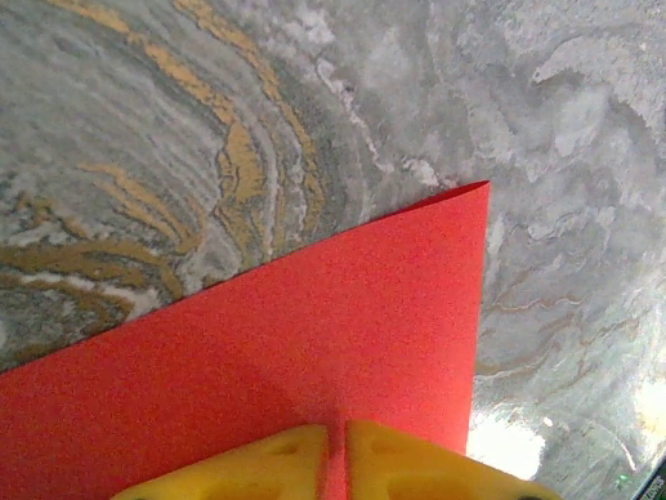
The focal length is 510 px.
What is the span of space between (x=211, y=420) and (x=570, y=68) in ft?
0.330

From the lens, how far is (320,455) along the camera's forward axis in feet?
0.249

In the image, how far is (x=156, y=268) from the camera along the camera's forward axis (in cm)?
6.0

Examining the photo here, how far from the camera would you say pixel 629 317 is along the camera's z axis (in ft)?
0.659

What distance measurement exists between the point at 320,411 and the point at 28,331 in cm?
5.0

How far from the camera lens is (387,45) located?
2.89 inches

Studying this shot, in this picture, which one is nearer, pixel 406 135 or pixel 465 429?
pixel 406 135

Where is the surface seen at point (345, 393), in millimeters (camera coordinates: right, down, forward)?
(2, 26, 90)

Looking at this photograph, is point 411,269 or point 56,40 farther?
point 411,269

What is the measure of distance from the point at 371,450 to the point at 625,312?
0.524ft

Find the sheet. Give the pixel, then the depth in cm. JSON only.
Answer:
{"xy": [290, 335], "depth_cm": 7.7}

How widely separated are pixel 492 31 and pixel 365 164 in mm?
35

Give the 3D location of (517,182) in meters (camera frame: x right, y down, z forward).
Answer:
(0.040, -0.015, 0.110)

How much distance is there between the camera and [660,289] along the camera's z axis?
219 millimetres

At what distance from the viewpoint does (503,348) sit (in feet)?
0.432

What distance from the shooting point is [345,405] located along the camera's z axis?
0.091m

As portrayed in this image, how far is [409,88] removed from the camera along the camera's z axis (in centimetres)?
7.9

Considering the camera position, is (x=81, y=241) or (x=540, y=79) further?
(x=540, y=79)
